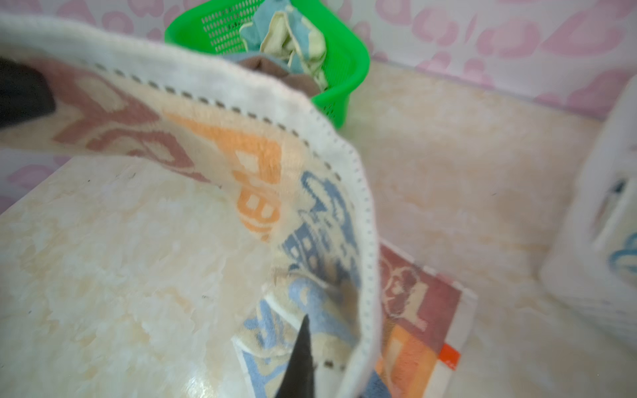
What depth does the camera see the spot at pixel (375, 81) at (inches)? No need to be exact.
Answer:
about 16 inches
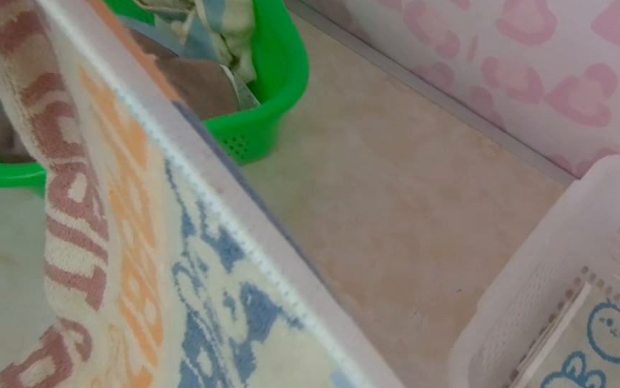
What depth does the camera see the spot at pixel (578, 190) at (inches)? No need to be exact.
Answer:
about 13 inches
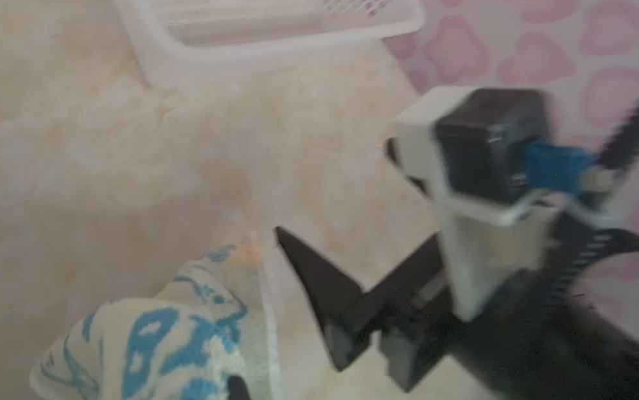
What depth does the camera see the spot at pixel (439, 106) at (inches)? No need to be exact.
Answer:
about 7 inches
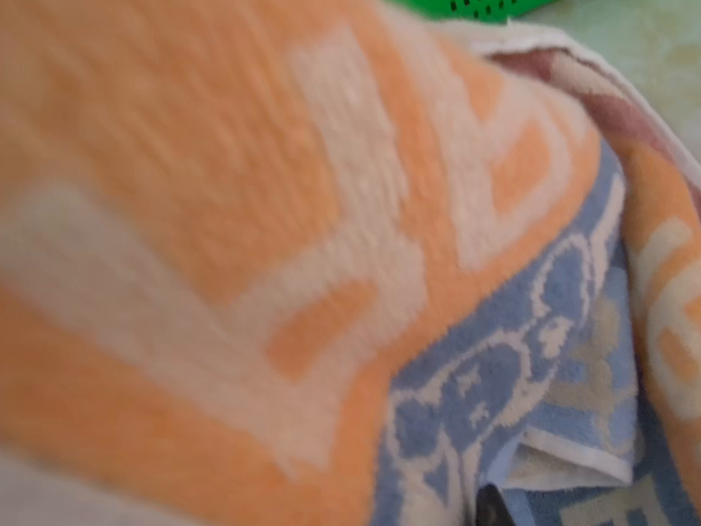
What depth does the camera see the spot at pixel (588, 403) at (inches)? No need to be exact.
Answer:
about 5 inches
